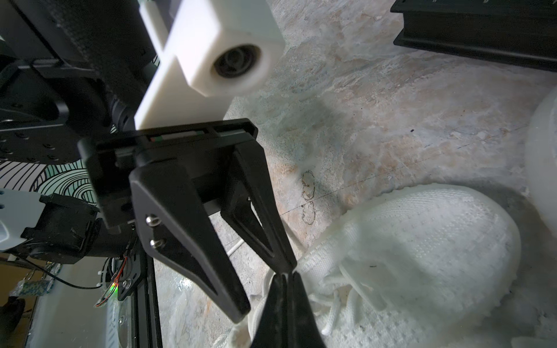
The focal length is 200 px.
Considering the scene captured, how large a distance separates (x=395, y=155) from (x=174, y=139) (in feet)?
0.601

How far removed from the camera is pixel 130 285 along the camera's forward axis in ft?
1.093

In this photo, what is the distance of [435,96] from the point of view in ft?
0.600

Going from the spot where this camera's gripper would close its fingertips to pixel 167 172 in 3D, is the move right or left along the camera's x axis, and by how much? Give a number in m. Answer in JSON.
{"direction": "left", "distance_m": 0.060}

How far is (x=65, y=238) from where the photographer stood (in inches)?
11.97

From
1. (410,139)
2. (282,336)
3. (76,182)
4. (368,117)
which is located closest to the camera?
(282,336)

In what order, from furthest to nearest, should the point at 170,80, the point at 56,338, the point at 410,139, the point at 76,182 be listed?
the point at 76,182 > the point at 56,338 > the point at 410,139 > the point at 170,80

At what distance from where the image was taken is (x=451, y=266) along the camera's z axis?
116 millimetres

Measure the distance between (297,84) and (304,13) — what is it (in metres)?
0.156

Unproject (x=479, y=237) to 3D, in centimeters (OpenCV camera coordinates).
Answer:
(11.2, 3.5, 11.2)

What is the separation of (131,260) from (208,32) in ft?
1.436

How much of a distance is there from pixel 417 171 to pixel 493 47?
0.111 meters

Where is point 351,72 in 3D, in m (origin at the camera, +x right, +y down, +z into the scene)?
(0.087, -0.117, 0.248)

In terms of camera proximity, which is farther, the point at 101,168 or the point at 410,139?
the point at 410,139

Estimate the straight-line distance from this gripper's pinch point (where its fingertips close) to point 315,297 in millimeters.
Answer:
50

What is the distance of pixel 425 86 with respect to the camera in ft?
0.627

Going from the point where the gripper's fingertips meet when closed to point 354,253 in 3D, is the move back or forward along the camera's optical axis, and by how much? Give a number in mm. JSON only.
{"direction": "forward", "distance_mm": 45}

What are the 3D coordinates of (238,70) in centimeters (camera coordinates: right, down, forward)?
(-1.7, -3.7, 7.6)

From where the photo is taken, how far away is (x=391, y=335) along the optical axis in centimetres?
11.5

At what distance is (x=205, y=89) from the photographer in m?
0.073

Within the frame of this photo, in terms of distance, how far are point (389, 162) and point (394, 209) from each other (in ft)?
0.193

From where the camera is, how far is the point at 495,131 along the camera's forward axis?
0.150 metres

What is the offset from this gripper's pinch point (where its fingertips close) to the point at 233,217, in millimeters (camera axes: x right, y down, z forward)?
(-37, -19, 48)

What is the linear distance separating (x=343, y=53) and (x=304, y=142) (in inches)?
5.11

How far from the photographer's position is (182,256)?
0.113 metres

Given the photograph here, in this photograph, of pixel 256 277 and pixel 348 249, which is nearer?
pixel 348 249

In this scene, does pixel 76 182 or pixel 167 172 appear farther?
pixel 76 182
